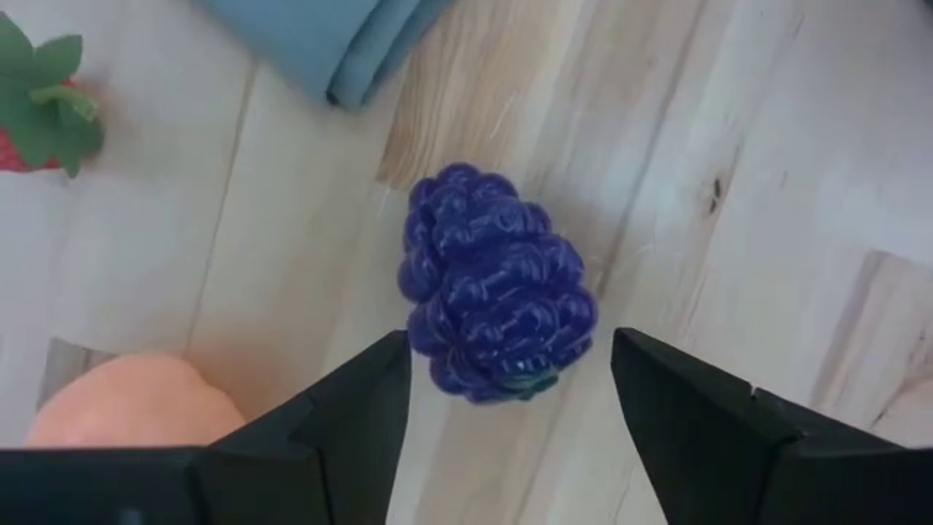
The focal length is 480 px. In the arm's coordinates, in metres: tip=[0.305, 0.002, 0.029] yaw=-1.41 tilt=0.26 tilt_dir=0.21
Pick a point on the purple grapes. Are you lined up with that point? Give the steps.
Purple grapes: at (496, 285)
Going straight down, the gripper lands at: (514, 345)
Error right in the image: about -0.004 m
Error up in the image: about 0.015 m
Image right, in the arm's axes = (cos(yaw), sin(yaw)) = (cos(-1.41), sin(-1.41)) = (0.160, -0.987)
Image up, in the arm's axes = (-sin(yaw), cos(yaw)) = (0.987, 0.160)
Move = error right * image right + error up * image up = -0.004 * (0.160, -0.987) + 0.015 * (0.987, 0.160) = (0.014, 0.006) m
Target = tip + move = (0.305, 0.002) + (0.014, 0.006) = (0.319, 0.008) m
Length of the move = sqrt(0.014^2 + 0.006^2) = 0.015 m
Lined up (within 0.02 m)? 0.015 < 0.02, so yes
